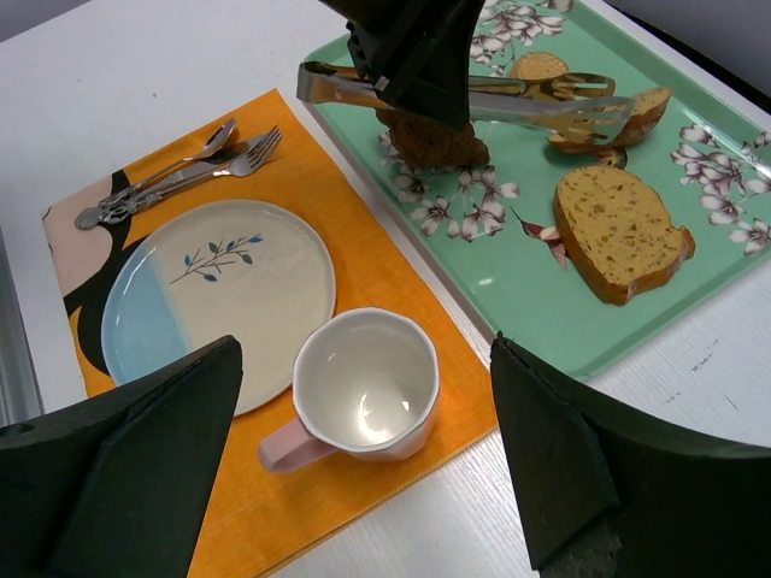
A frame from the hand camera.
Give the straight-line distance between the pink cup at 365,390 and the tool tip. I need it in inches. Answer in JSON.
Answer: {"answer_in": 8.3}
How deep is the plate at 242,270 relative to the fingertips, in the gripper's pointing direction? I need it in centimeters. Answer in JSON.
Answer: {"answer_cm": 20.4}
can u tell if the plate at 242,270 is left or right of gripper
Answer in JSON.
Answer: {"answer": "left"}
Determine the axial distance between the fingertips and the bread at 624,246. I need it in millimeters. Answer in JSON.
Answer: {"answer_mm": 184}
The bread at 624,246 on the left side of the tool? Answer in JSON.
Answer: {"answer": false}
